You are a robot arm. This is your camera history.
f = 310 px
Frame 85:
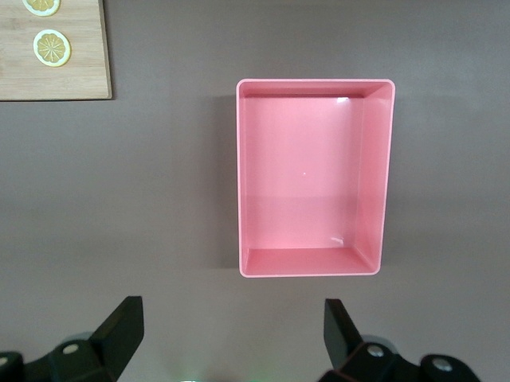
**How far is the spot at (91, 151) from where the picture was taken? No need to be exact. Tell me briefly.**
Looks like 57cm.

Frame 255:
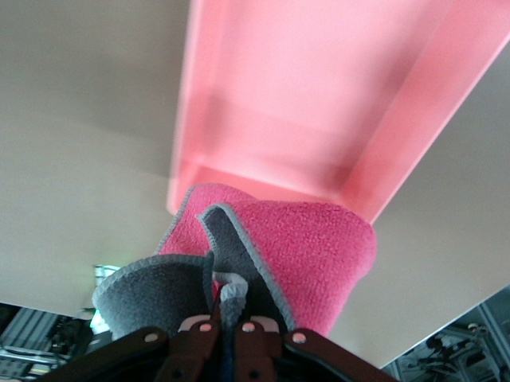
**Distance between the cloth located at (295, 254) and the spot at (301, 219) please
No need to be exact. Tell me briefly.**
About 2cm apart.

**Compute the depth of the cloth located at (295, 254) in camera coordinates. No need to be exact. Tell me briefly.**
It's 16cm away.

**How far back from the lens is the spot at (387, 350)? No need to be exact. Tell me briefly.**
I'd estimate 77cm.

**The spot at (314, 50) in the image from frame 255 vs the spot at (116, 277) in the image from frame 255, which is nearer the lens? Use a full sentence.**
The closer one is the spot at (116, 277) in the image from frame 255.

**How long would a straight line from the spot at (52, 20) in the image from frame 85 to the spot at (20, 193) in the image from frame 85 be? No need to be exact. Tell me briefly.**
~32cm

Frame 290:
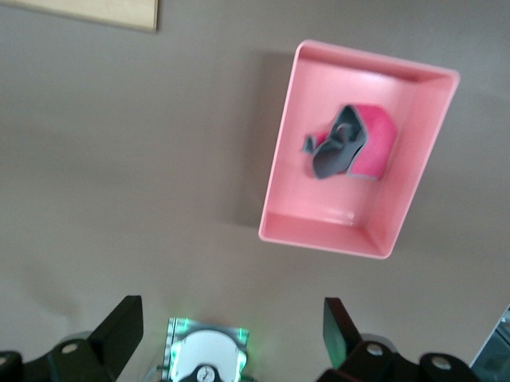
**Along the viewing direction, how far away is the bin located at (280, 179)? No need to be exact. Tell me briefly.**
Around 61cm.

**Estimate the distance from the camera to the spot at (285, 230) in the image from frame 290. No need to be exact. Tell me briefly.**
Its depth is about 57cm.

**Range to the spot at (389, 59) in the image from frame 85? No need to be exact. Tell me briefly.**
Maybe 55cm.

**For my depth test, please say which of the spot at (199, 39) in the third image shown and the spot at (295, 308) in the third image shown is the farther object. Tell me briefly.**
Farther: the spot at (295, 308) in the third image shown

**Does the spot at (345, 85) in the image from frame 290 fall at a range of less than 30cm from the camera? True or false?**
False

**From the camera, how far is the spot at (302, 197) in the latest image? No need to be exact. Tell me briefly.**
Approximately 62cm.

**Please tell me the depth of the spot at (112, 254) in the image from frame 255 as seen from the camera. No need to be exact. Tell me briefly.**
That's 61cm.

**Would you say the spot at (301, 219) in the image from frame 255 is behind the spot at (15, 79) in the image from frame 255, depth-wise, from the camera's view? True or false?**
False

